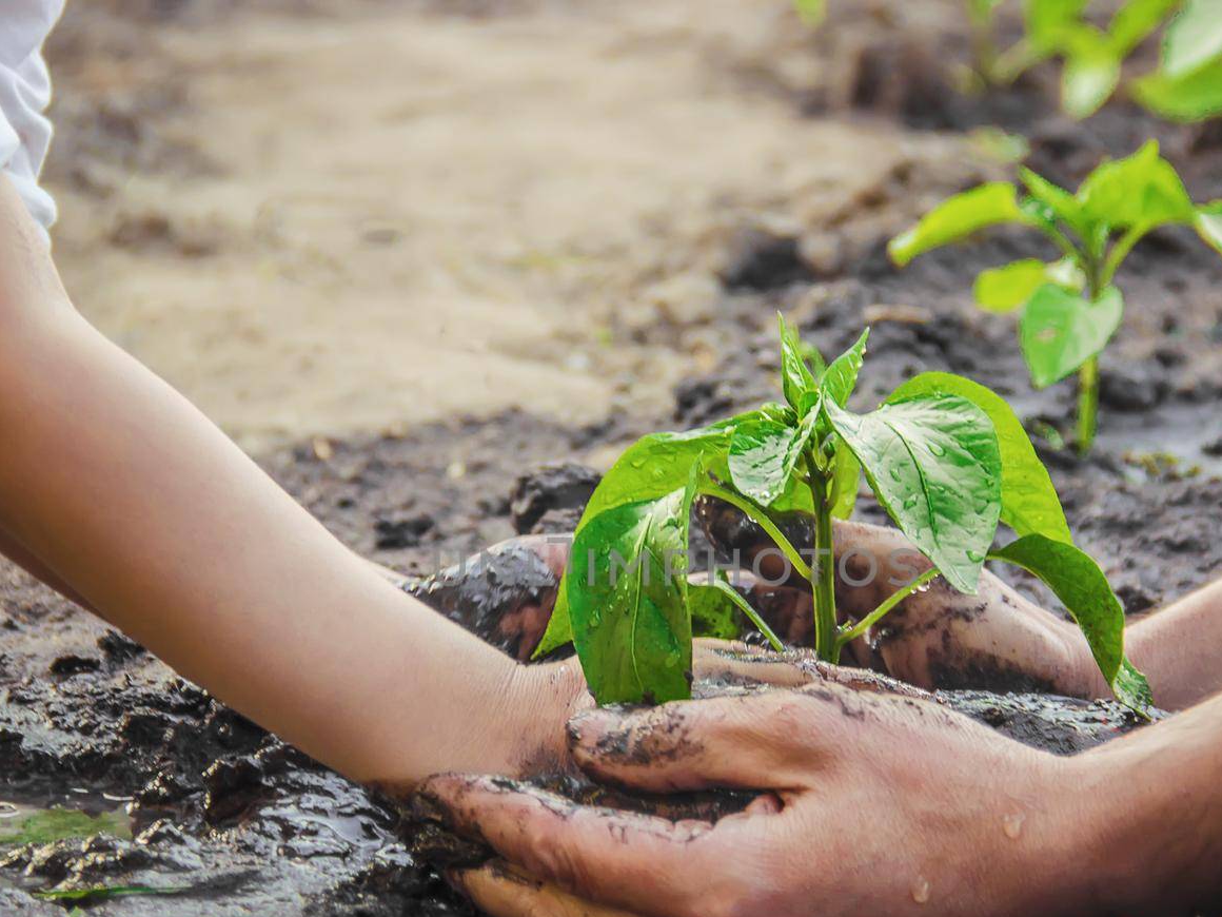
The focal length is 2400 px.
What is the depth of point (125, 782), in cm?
76.3
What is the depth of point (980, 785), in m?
0.650
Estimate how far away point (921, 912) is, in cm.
64.1
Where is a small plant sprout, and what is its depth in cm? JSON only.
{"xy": [815, 474], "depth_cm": 68.0}
